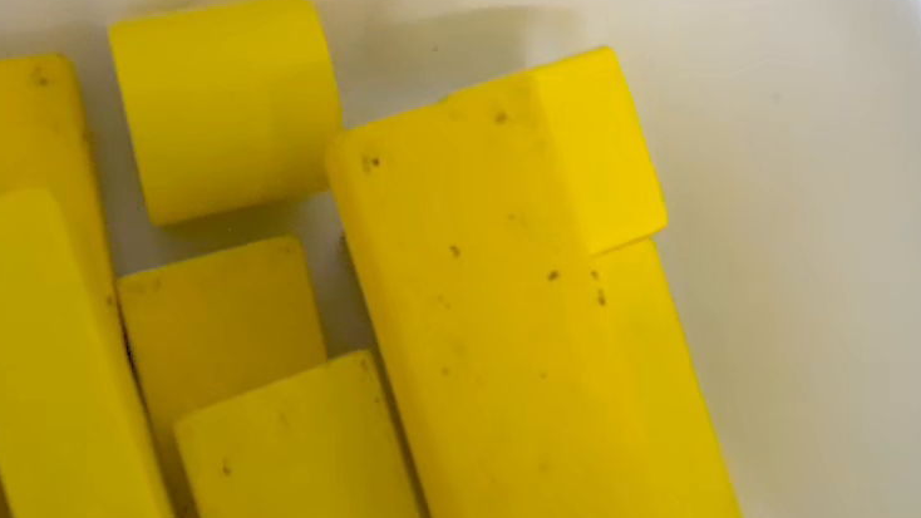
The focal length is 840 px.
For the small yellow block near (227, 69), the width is 30 mm.
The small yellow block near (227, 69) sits 120 mm from the camera.
